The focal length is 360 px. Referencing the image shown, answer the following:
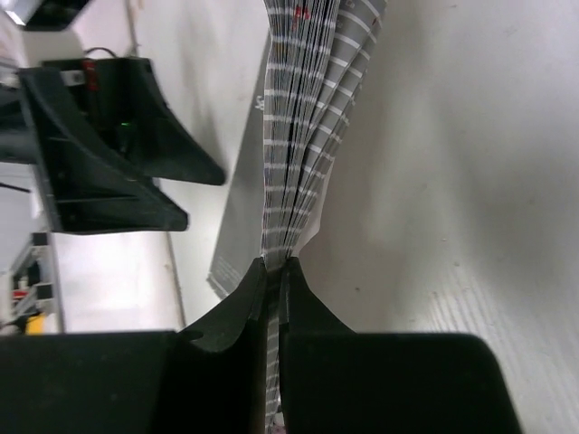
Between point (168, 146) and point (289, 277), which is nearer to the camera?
point (289, 277)

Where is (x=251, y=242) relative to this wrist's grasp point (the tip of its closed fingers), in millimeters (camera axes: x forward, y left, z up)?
(139, 27, 1)

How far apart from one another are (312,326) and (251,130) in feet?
0.759

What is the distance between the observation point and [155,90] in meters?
0.295

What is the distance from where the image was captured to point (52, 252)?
2.302 feet

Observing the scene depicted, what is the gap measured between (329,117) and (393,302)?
12.0cm

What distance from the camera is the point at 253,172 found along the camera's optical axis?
11.22 inches

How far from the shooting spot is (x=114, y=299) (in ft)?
1.630

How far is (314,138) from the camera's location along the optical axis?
129 millimetres

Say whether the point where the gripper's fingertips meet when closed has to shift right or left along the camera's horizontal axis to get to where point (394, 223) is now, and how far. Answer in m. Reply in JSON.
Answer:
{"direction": "right", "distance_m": 0.063}

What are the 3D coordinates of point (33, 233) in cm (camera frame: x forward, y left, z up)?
(69.1, 50.4, -2.7)

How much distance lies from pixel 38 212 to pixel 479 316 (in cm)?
82.4

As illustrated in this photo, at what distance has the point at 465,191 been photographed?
0.573 ft

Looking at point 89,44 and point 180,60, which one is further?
point 89,44

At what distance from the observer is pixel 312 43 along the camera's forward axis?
11.8 cm

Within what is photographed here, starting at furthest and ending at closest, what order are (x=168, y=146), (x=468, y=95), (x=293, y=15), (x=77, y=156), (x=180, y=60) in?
1. (x=180, y=60)
2. (x=168, y=146)
3. (x=77, y=156)
4. (x=468, y=95)
5. (x=293, y=15)

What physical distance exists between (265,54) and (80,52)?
134 millimetres

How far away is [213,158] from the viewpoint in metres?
0.324

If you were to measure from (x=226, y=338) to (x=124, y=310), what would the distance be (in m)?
0.464

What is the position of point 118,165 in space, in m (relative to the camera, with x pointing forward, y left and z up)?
(0.226, 0.109, 0.034)

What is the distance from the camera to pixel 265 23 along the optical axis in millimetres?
273

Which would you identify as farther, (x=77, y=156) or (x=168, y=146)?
(x=168, y=146)

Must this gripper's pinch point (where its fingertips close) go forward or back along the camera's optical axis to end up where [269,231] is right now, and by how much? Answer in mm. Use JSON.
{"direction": "back", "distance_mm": 21}

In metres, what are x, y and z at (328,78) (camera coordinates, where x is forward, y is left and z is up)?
(0.123, -0.013, 0.049)

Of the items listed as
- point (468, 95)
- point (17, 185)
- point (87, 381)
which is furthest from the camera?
point (17, 185)

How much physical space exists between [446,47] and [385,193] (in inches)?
3.16

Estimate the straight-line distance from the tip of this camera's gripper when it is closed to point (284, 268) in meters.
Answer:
0.019
